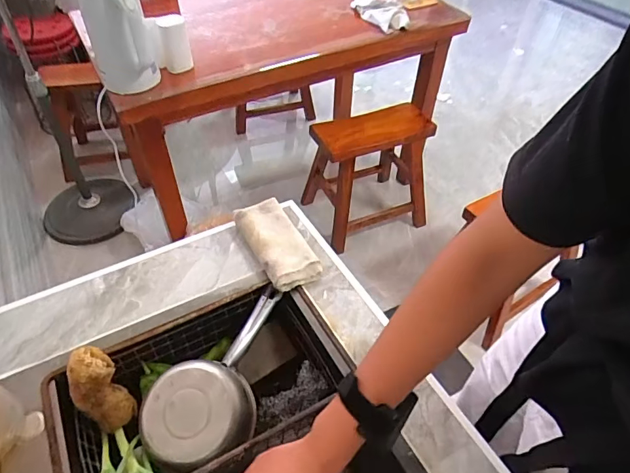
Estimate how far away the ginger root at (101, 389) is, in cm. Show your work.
Edges: (74, 350), (120, 428)
Real span: about 12.5 cm
Span in the image = sqrt((120 - 74)^2 + (428 - 350)^2) = 91 px
Focal length: about 440 px
Distance from the camera = focal length * real span / span in the image = 440 * 12.5 / 91 = 60.4 cm
